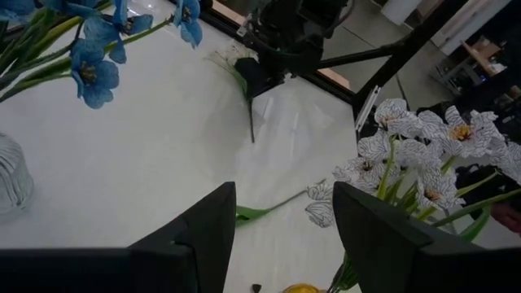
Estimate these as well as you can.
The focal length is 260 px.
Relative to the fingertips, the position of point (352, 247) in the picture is lower.
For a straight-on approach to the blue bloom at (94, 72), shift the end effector 9.4 cm to the left and 4.6 cm up.
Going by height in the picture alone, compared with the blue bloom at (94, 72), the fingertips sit lower.
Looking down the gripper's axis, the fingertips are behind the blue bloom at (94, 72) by 4.0 cm.
